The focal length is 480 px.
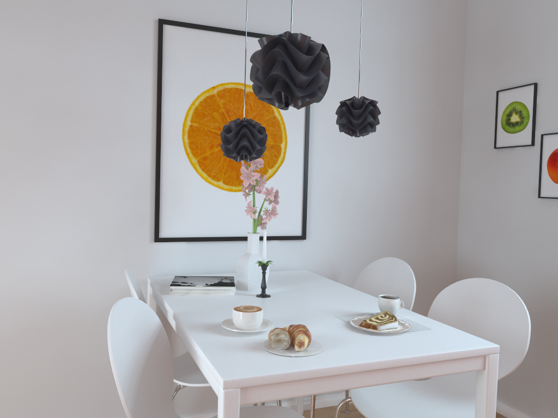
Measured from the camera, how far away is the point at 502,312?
5.96 feet

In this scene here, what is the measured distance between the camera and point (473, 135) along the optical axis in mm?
2868

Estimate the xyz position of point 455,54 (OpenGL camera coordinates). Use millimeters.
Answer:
(1154, 899, -2913)

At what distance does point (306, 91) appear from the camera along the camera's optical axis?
1710mm

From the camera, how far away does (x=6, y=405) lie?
2.11 m

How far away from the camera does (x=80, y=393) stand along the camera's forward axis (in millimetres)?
2220

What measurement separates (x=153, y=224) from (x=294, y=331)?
3.88ft

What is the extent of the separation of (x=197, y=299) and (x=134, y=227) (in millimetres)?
601

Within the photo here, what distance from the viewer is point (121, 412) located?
229 centimetres

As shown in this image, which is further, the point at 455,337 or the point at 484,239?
the point at 484,239

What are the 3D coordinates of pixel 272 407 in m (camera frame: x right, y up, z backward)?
(0.03, -0.68, -1.61)

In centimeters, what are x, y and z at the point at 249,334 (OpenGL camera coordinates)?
(-5, -39, -144)

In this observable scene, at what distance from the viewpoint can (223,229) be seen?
2.42 meters

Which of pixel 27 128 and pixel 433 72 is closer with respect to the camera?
pixel 27 128

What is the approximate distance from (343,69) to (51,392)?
216cm

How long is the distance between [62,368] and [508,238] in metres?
2.35

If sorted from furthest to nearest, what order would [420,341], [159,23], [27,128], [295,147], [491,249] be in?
[491,249]
[295,147]
[159,23]
[27,128]
[420,341]

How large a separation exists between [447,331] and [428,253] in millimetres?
1448

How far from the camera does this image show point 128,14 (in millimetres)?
2224

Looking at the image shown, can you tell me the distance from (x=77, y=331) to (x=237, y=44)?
1566 millimetres

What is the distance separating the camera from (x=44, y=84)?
2.11 metres

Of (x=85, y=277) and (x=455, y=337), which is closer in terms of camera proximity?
(x=455, y=337)

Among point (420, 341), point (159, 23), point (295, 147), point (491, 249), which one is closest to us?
point (420, 341)
